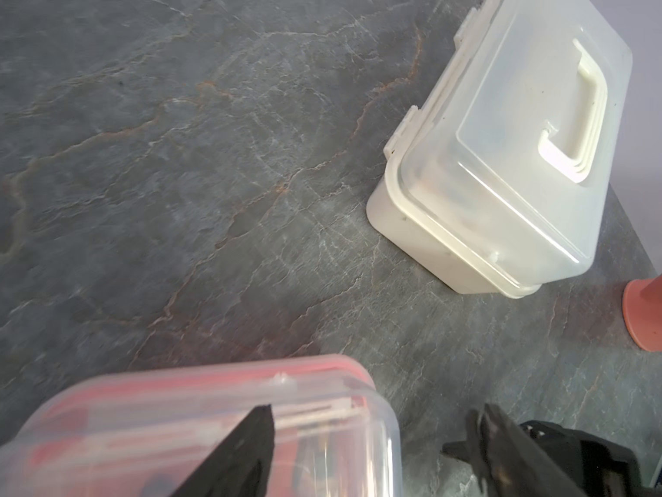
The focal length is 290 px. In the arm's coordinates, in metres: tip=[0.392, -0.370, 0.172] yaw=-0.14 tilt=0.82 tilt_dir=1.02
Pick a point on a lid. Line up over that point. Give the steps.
Lid: pixel (507, 161)
Spot straight below the gripper: (295, 377)
Error right in the picture: about 0.099 m
Error up in the picture: about 0.123 m
Picture right, in the arm's axes = (cos(yaw), sin(yaw)) = (cos(-0.14), sin(-0.14)) = (0.990, -0.140)
Picture up, in the arm's axes = (-sin(yaw), cos(yaw)) = (0.140, 0.990)
Move = error right * picture right + error up * picture up = 0.099 * (0.990, -0.140) + 0.123 * (0.140, 0.990) = (0.115, 0.108) m
Goal = tip + move = (0.392, -0.370) + (0.115, 0.108) = (0.507, -0.262) m
Distance to move = sqrt(0.115^2 + 0.108^2) = 0.158 m
Lined up to begin with (within 0.02 m)? 0.158 >= 0.02, so no
